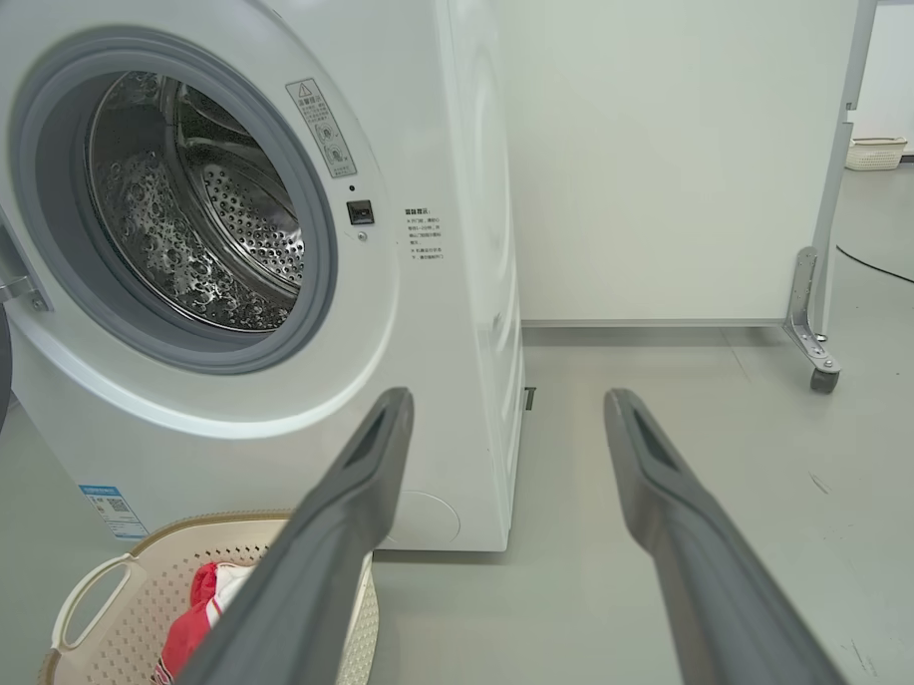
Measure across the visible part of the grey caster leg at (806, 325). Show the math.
Real size: about 24.0 cm
Edges: (795, 267), (820, 392)
Apparent size = sqrt((820 - 795)^2 + (392 - 267)^2) = 127 px
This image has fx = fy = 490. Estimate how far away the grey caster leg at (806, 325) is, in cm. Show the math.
Depth = focal length * real size / apparent size = 490 * 24.0 / 127 = 92.6 cm
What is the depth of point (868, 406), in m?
0.825
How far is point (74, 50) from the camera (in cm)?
38.3
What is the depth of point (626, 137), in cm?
84.5
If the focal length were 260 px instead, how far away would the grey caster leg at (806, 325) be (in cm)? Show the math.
Depth = focal length * real size / apparent size = 260 * 24.0 / 127 = 49.1 cm
